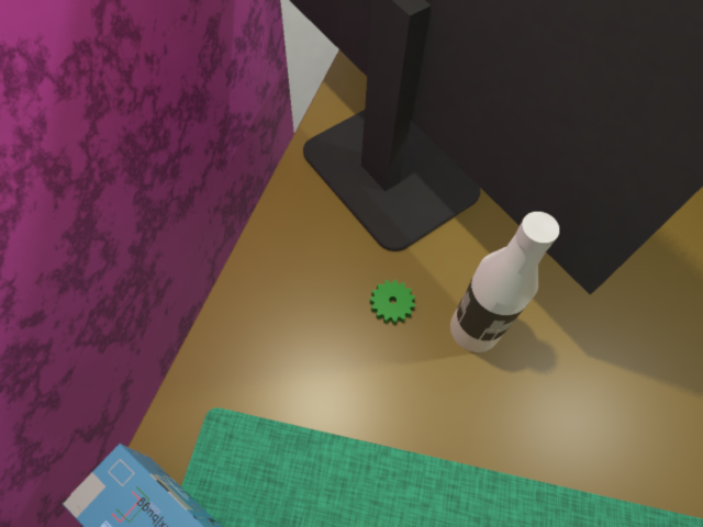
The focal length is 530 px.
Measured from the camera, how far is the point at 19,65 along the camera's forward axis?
47.4cm

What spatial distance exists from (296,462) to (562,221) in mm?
364

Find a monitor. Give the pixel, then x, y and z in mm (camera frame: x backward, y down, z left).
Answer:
(519,118), at (-468, -130, -149)

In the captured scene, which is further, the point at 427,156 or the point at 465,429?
the point at 427,156

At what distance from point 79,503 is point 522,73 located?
52.2cm

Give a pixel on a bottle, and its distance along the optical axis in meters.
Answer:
(503, 286), 0.486 meters

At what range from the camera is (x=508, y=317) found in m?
0.526

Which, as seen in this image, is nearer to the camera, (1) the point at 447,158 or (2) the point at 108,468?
(2) the point at 108,468

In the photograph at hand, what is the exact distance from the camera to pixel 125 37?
0.598 metres

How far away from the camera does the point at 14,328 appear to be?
1.878 ft

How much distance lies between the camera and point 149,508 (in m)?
0.449

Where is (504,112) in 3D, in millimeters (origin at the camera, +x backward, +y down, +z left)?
(-479, -138, -140)

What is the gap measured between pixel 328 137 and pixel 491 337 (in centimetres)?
36.8

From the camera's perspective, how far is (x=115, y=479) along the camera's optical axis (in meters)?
0.459

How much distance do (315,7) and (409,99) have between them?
0.197 m

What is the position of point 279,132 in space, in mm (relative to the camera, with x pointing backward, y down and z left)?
(-1181, -295, 162)

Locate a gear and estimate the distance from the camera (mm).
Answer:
(392, 309), 631 mm

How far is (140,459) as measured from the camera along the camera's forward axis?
0.486 meters

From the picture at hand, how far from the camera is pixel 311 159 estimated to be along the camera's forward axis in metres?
0.736

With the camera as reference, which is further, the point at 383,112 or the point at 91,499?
the point at 383,112
